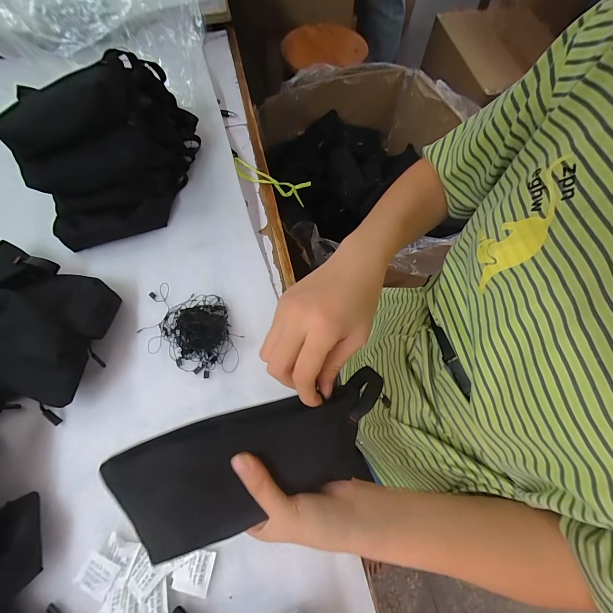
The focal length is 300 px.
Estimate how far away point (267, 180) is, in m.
0.54
